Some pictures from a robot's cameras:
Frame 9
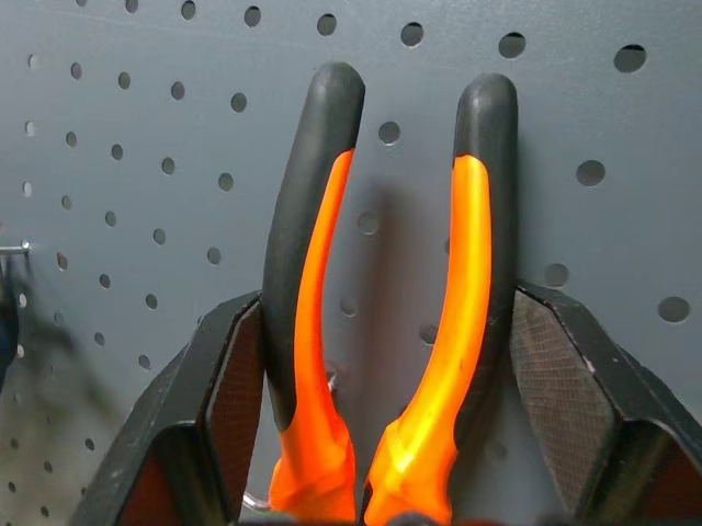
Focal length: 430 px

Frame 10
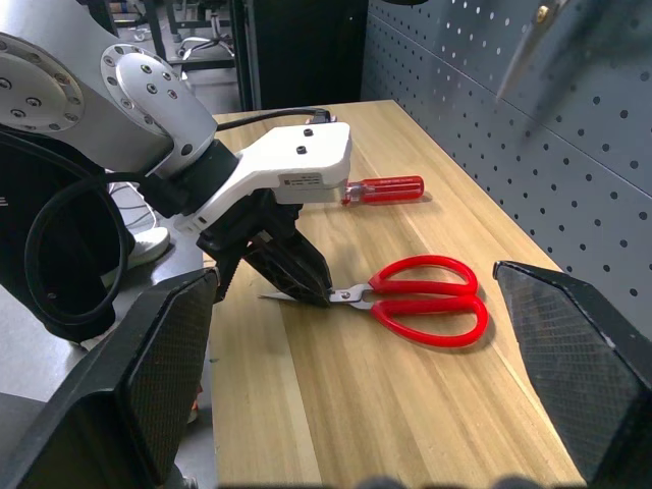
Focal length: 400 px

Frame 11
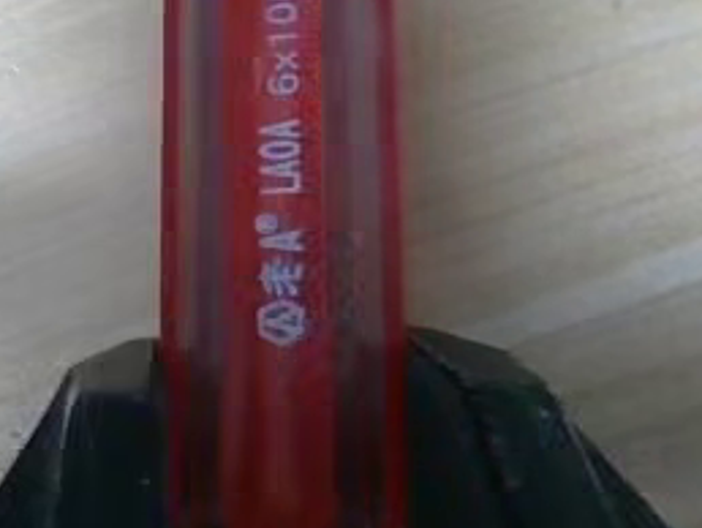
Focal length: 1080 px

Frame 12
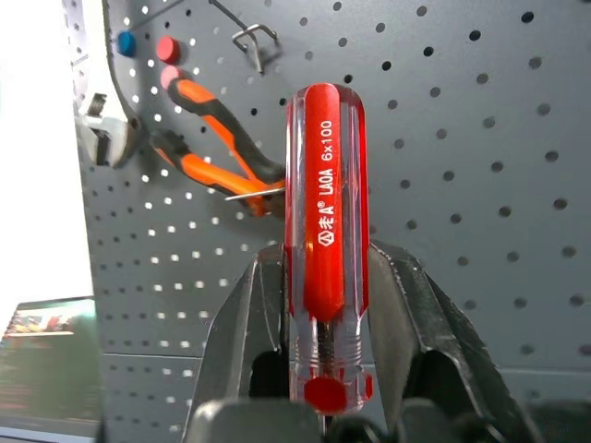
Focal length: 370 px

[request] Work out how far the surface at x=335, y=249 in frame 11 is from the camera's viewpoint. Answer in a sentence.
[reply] In camera coordinates, the surface at x=335, y=249 in frame 11 has a depth of 9.5 centimetres.
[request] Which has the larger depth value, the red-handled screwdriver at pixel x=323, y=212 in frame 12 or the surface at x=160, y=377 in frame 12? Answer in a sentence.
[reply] Of the pair the red-handled screwdriver at pixel x=323, y=212 in frame 12 and the surface at x=160, y=377 in frame 12, the one farther out is the surface at x=160, y=377 in frame 12.
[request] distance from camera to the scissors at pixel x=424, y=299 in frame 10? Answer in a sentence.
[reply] From where the picture was taken, the scissors at pixel x=424, y=299 in frame 10 is about 30.7 centimetres away.
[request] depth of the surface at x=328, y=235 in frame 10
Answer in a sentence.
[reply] The surface at x=328, y=235 in frame 10 lies at roughly 36.8 centimetres from the camera.
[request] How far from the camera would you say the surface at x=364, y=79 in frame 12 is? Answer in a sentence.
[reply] The surface at x=364, y=79 in frame 12 sits 23.0 centimetres from the camera.
